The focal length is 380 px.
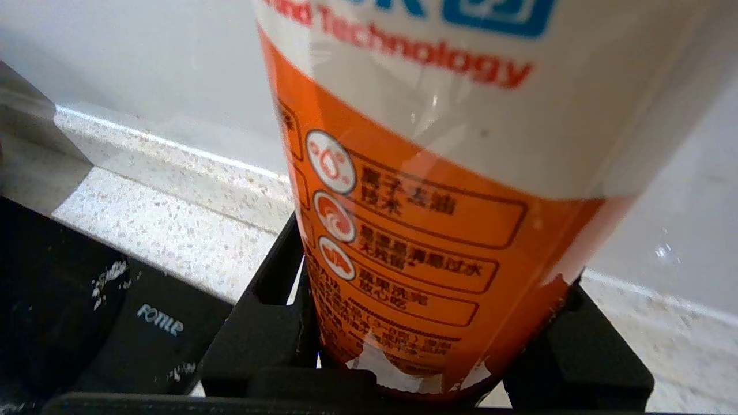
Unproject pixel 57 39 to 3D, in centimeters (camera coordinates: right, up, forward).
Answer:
(-19.5, 10.8, 23.0)

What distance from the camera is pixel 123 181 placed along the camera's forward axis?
30.2cm

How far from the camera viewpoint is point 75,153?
0.312 metres

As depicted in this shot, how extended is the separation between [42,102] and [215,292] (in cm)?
22.8

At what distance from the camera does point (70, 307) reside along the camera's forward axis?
0.728ft

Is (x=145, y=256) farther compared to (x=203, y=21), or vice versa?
(x=145, y=256)

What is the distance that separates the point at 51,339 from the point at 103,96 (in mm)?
159

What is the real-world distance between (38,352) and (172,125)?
151 mm

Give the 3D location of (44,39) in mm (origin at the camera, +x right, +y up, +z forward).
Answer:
(-208, 110, 236)

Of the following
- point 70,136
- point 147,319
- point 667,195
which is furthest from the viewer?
point 70,136

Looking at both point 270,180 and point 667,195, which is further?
point 270,180

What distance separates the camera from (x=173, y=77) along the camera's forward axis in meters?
0.212

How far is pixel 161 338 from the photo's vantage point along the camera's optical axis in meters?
0.207

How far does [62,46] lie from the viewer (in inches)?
9.24

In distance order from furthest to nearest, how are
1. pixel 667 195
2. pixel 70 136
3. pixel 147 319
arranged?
1. pixel 70 136
2. pixel 147 319
3. pixel 667 195

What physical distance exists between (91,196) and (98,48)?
4.97 inches

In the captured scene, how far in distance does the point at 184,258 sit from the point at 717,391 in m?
0.299

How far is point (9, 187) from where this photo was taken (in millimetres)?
306

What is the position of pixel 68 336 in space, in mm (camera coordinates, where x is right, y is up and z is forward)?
(-172, -71, 210)

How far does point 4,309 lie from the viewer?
0.731ft

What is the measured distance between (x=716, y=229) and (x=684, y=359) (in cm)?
7.0

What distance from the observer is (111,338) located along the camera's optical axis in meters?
0.208

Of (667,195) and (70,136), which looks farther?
(70,136)
